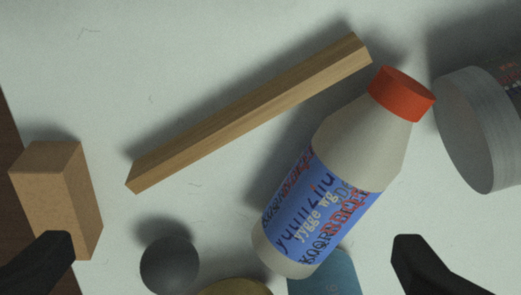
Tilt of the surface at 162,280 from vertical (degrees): 66 deg
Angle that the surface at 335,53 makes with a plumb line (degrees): 0 deg
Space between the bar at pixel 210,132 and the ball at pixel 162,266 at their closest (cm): 4.7 cm
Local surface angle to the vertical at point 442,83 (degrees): 0 deg
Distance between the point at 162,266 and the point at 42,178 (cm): 8.8 cm
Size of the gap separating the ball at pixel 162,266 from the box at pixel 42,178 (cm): 3.0 cm
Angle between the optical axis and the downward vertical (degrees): 35 deg
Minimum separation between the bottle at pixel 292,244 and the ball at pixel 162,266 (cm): 4.3 cm
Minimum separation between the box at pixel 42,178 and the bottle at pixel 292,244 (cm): 10.0 cm
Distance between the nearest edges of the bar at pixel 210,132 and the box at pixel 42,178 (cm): 2.8 cm
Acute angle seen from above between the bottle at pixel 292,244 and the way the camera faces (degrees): 30 deg
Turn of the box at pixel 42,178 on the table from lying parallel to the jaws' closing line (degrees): 86 deg
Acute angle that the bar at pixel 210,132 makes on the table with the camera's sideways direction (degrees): 32 deg
